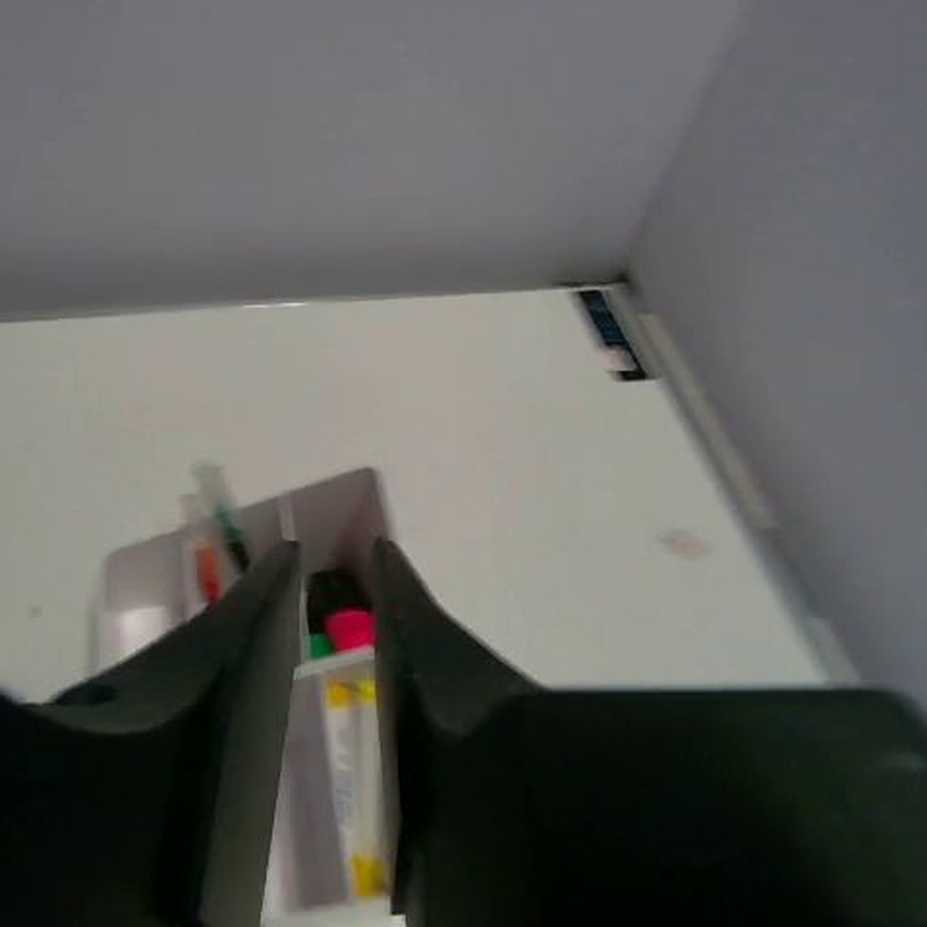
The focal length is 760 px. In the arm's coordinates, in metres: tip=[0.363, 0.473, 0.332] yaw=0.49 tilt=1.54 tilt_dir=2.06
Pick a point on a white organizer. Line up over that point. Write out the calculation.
White organizer: at (335, 516)
Where the gripper would land: (275, 865)
Offset right in the picture: about 0.017 m
Offset up in the picture: about 0.166 m
Picture right, in the arm's axes = (cos(yaw), sin(yaw)) = (cos(0.49), sin(0.49)) = (0.882, 0.471)
Picture up, in the arm's axes = (-sin(yaw), cos(yaw)) = (-0.471, 0.882)
Move = offset right * picture right + offset up * picture up = 0.017 * (0.882, 0.471) + 0.166 * (-0.471, 0.882) = (-0.063, 0.154) m
New position = tip + move = (0.363, 0.473) + (-0.063, 0.154) = (0.300, 0.627) m
Distance to move = sqrt((-0.063)^2 + 0.154^2) = 0.166 m
Already lined up (within 0.02 m)? 0.166 >= 0.02, so no
